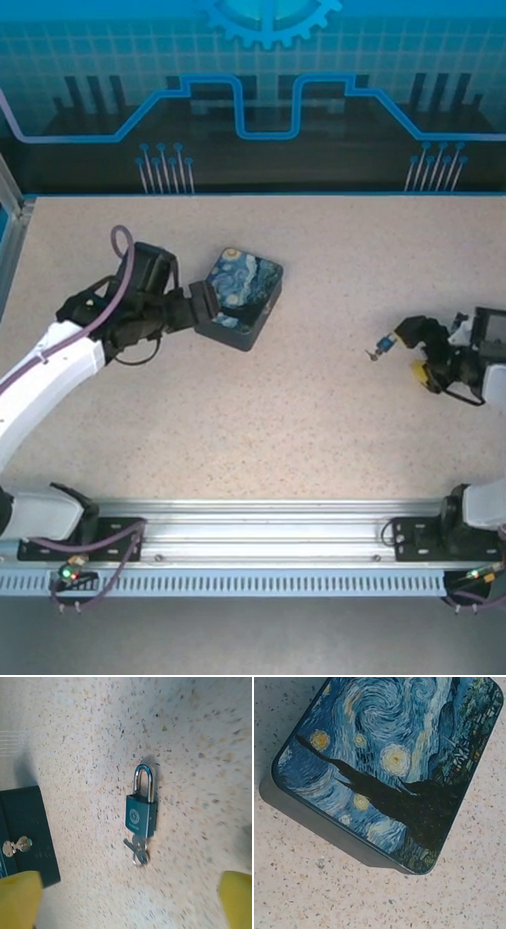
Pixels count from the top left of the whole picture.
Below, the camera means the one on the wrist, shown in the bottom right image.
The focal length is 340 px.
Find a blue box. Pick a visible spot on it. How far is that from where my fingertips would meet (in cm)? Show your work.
Where the fingertips would meet: at (337, 927), depth ≈ 9.3 cm
Blue box: at (390, 734), depth ≈ 23.3 cm
Ahead = object depth − fingertip depth = 23.3 − 9.3 = 14.0 cm
Right of the fingertips ≈ 3.9 cm
Down from the fingertips ≈ -8.1 cm
Straight-line distance = √(ahead² + right² + down²) = √(14.0² + 3.9² + (-8.1)²) = 16.6 cm
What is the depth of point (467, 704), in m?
0.26
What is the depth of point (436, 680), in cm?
25.2
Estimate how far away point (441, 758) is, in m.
0.24
